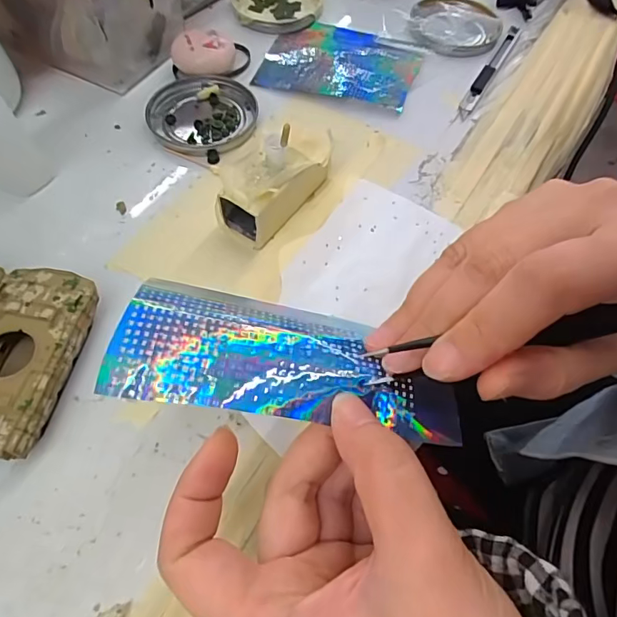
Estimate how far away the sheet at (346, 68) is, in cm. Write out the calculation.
Opposite edges: (265, 53), (414, 81)
Physical size: about 12.5 cm
Size in the image = sqrt((414 - 265)^2 + (81 - 53)^2) = 152 px
Focal length: about 470 px
Distance from the camera = focal length * physical size / size in the image = 470 * 12.5 / 152 = 38.7 cm
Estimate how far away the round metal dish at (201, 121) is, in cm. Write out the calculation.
Opposite edges: (145, 116), (258, 116)
Physical size: about 8.4 cm
Size in the image = 258 - 145 = 113 px
Distance from the camera = focal length * physical size / size in the image = 470 * 8.4 / 113 = 34.9 cm
